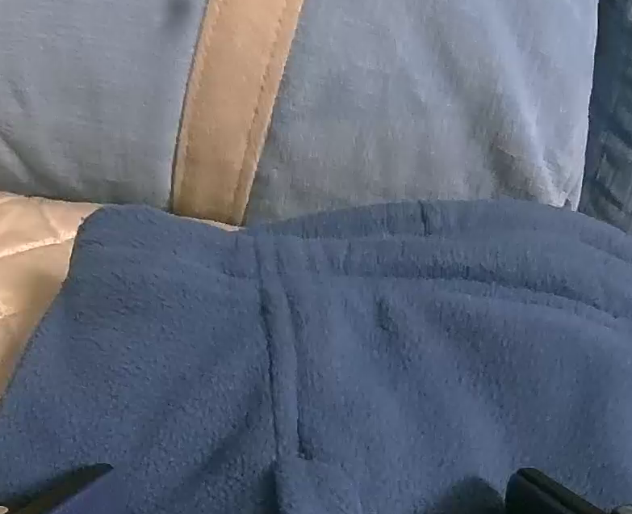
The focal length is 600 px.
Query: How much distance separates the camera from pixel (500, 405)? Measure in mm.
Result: About 154 millimeters from the camera.
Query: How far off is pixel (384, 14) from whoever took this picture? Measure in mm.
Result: I'd say 256 millimeters.
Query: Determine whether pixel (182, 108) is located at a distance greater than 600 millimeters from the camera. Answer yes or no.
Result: no
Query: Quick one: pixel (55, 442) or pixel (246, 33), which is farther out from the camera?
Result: My answer is pixel (246, 33).
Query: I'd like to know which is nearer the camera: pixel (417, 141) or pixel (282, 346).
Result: Going with pixel (282, 346).
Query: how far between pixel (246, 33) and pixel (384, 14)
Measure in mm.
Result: It's about 62 millimeters.
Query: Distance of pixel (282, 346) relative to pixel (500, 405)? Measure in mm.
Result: Close to 62 millimeters.
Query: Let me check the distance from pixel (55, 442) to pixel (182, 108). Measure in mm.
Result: About 174 millimeters, straight-line.
